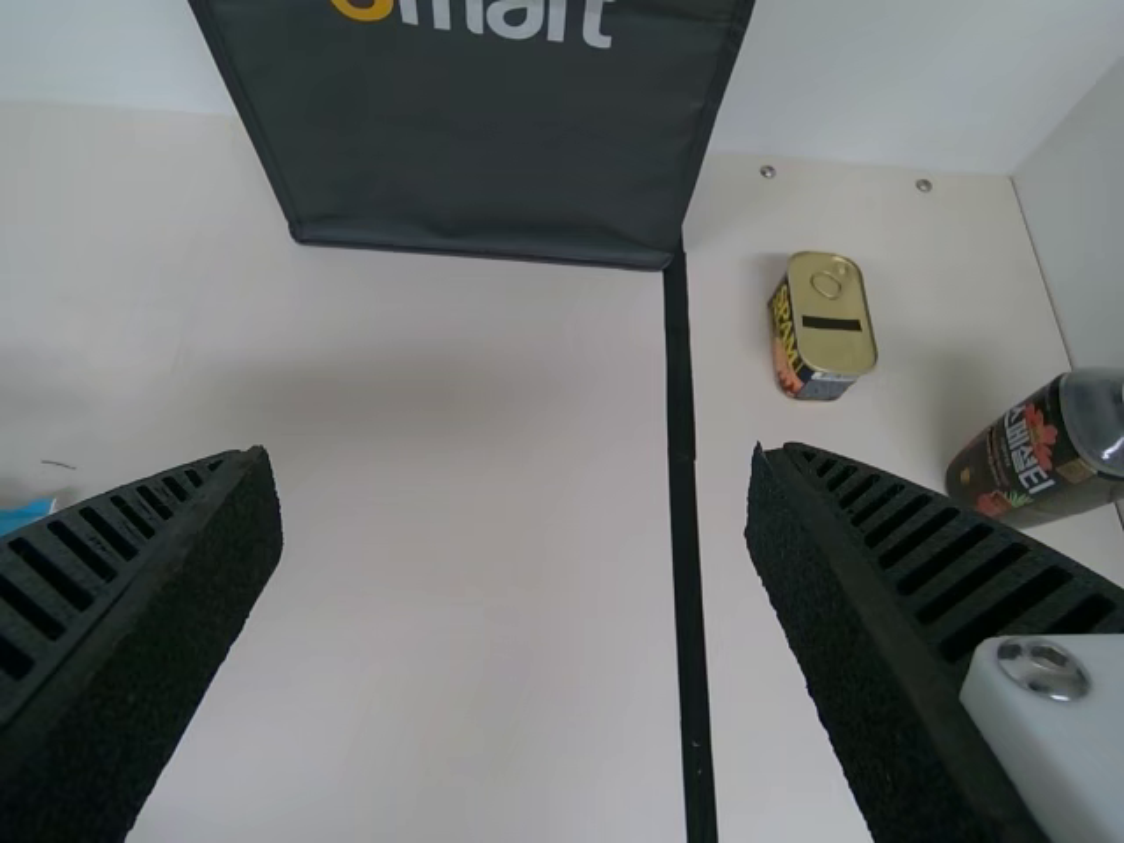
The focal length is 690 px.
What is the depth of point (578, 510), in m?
0.454
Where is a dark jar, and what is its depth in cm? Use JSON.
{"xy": [1054, 448], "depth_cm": 38.2}
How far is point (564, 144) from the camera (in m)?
0.439
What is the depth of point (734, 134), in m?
0.590
